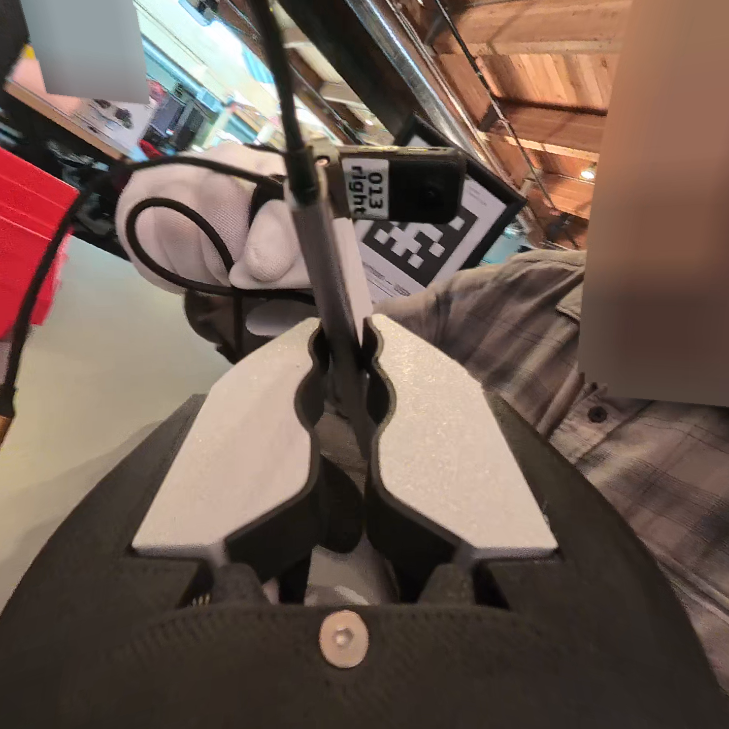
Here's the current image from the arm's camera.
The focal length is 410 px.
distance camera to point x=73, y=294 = 46.4 cm
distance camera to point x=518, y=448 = 8.1 cm
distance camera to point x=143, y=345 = 47.2 cm
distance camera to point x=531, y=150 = 499.3 cm
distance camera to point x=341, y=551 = 38.9 cm
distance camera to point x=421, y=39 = 404.8 cm
